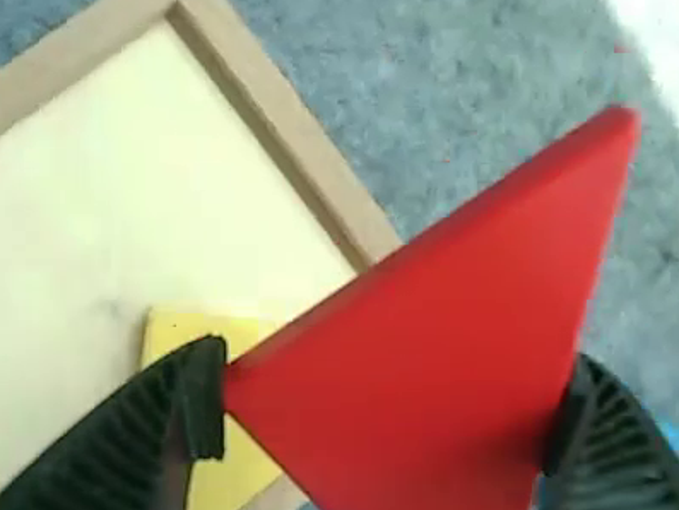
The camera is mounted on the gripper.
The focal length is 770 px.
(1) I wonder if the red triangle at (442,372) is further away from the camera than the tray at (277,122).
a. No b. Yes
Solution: a
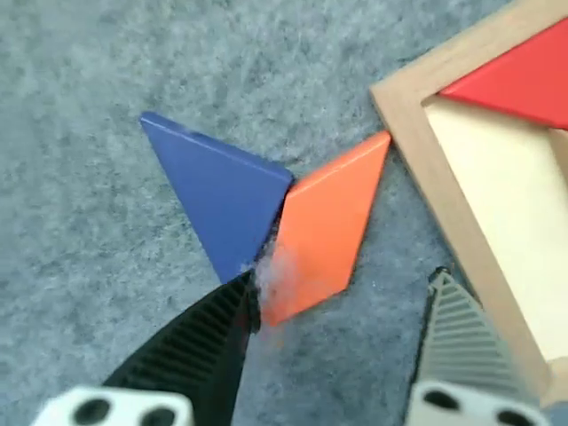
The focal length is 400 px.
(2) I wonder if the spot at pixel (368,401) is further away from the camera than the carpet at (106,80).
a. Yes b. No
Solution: a
